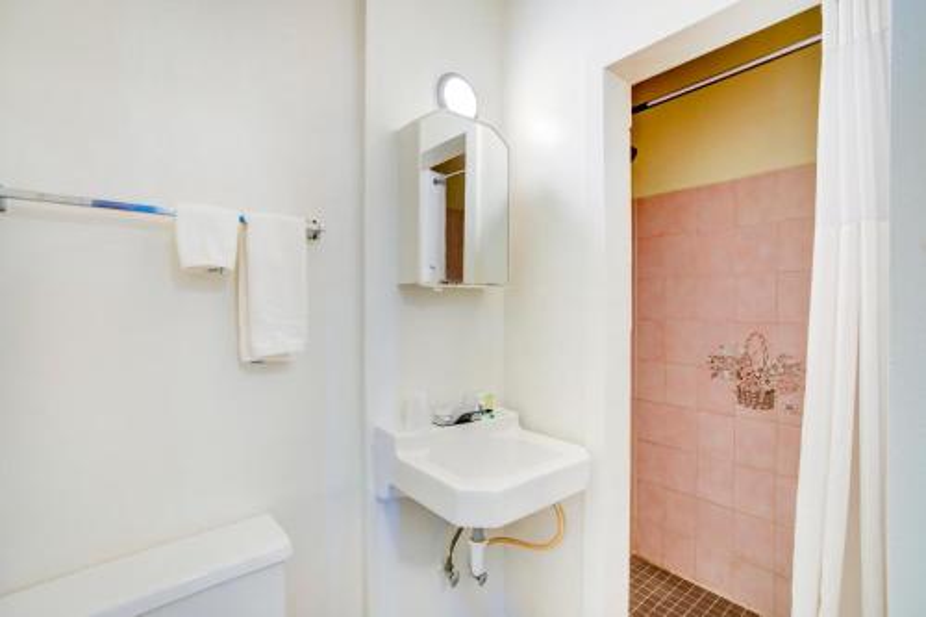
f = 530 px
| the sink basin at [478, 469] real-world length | 0.52 m |
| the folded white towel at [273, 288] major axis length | 0.33 m |
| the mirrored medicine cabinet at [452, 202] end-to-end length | 0.47 m |
